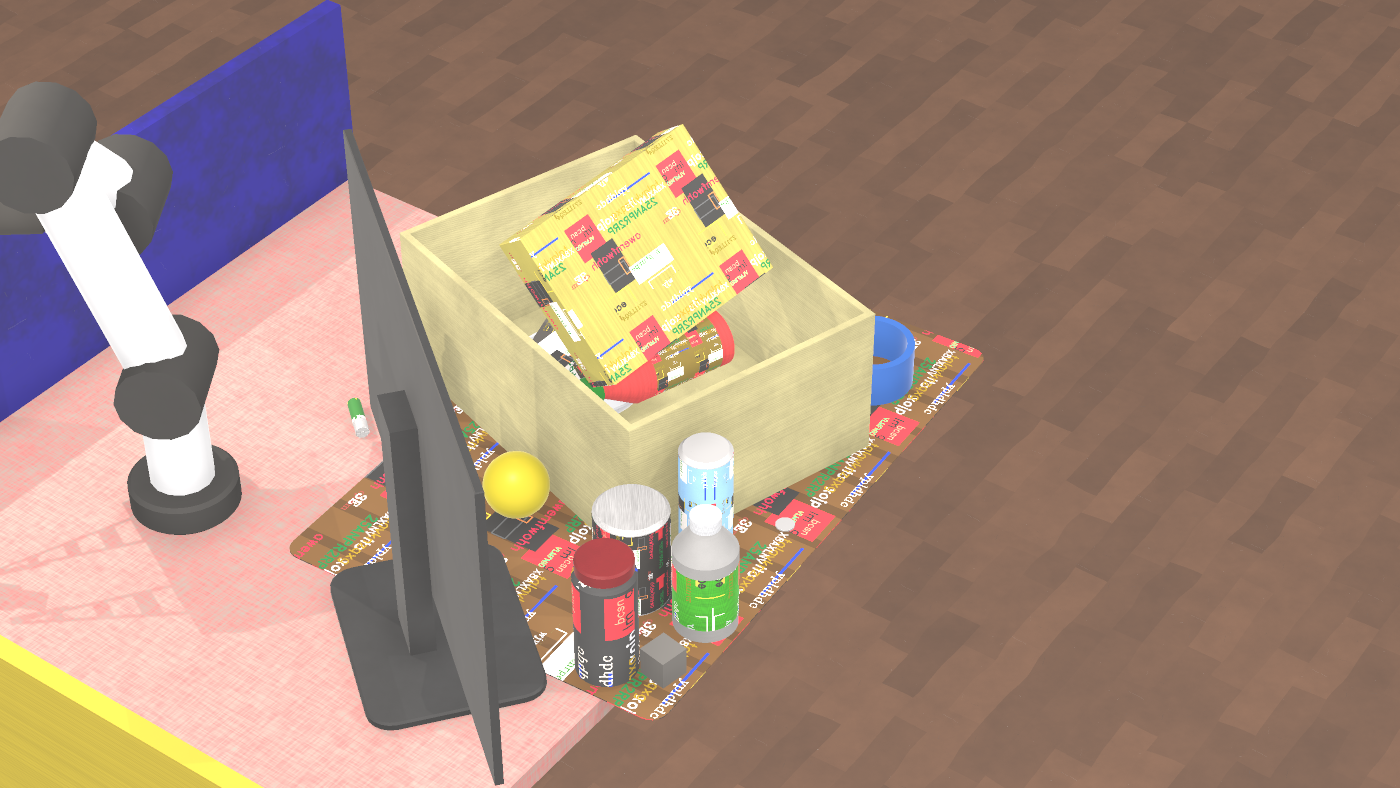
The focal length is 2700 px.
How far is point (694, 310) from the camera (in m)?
2.684
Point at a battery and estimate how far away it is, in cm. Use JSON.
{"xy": [358, 417], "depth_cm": 278.7}
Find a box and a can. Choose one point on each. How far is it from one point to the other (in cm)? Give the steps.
Box: at (636, 256), depth ≈ 266.1 cm
Can: at (642, 533), depth ≈ 250.7 cm
Gap across the image ≈ 26.5 cm
Depth gap = 266.1 - 250.7 = 15.4 cm
Distance = √(gap across the image² + depth gap²) = √(26.5² + 15.4²) = 30.6 cm
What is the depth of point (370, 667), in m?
2.508
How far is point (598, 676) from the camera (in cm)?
248.7
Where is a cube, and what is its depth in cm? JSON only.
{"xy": [663, 660], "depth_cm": 248.6}
